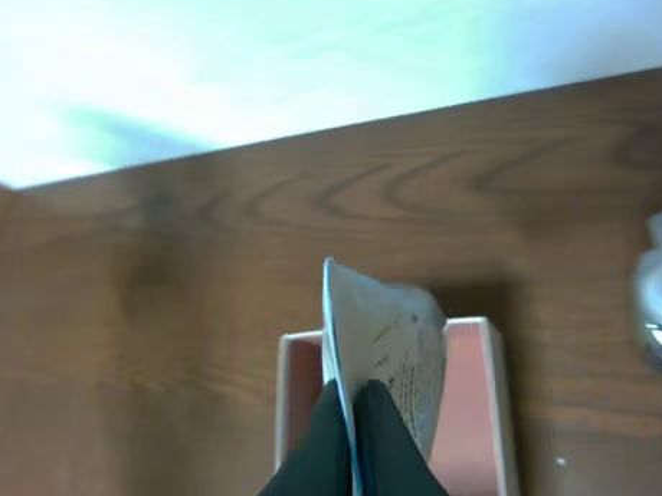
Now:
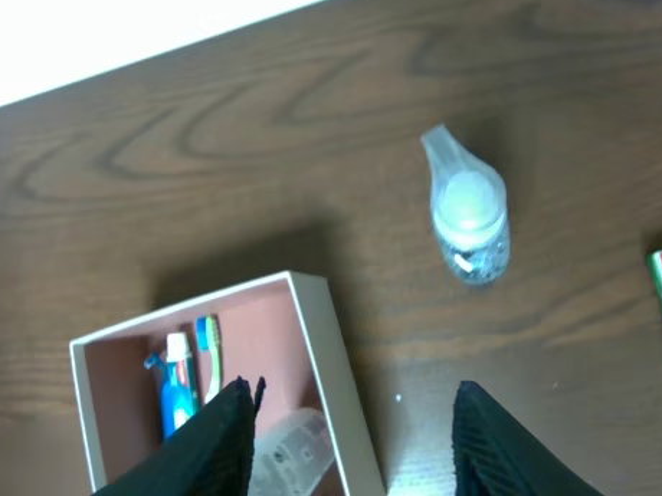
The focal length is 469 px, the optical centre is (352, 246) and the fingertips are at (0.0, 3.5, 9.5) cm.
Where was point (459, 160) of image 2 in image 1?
out of view
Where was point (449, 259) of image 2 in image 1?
[647, 333]
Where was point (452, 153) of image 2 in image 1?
out of view
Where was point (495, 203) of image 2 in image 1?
out of view
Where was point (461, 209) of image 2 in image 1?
out of view
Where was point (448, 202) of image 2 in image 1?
out of view
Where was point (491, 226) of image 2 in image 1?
out of view
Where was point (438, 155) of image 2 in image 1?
out of view
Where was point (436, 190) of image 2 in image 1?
[655, 265]
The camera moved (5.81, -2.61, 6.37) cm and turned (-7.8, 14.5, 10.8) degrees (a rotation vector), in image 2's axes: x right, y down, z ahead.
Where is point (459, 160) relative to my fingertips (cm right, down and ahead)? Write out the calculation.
Match in image 1: out of view, so can't triangulate
Depth by eye ≈ 23.4 cm
Right of the camera = (x − centre x) × depth / focal length = (459 − 352) × 23.4 / 469 = 5.3 cm
Down from the camera = (y − centre y) × depth / focal length = (160 − 246) × 23.4 / 469 = -4.3 cm
Offset = (right, down, depth) − fingertips = (5.3, -4.3, 23.4) − (0.0, 3.5, 9.5) = (5.3, -7.8, 13.9) cm
Between the fingers? no
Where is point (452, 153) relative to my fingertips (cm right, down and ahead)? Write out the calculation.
Match in image 1: out of view, so can't triangulate
Depth by eye ≈ 23.7 cm
Right of the camera = (x − centre x) × depth / focal length = (452 − 352) × 23.7 / 469 = 5.1 cm
Down from the camera = (y − centre y) × depth / focal length = (153 − 246) × 23.7 / 469 = -4.7 cm
Offset = (right, down, depth) − fingertips = (5.1, -4.7, 23.7) − (0.0, 3.5, 9.5) = (5.1, -8.2, 14.2) cm
Between the fingers? no
